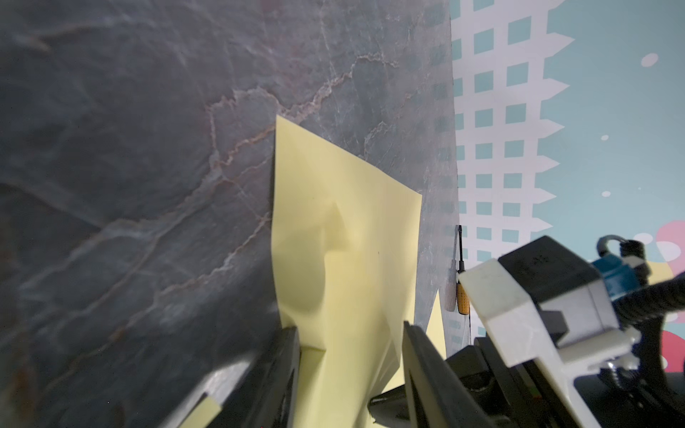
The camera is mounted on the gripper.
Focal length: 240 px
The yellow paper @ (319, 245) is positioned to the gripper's left.
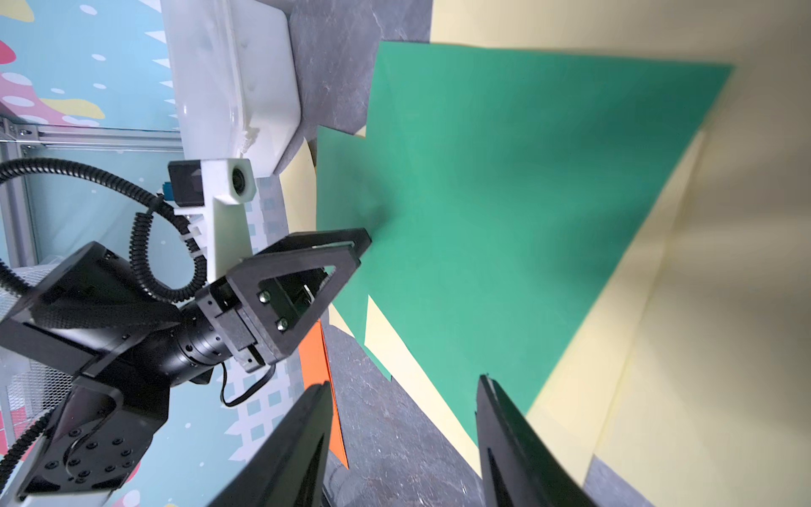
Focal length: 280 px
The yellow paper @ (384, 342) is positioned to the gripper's left.
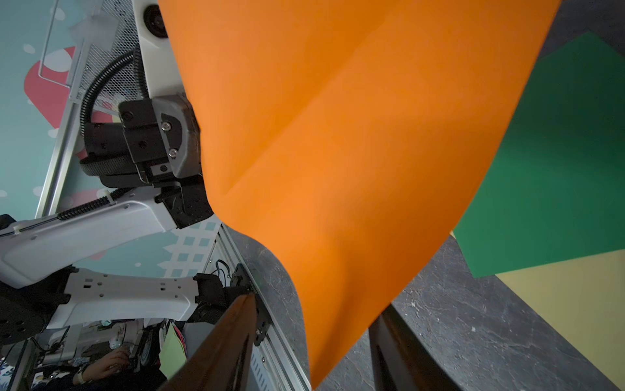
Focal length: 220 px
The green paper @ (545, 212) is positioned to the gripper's right.
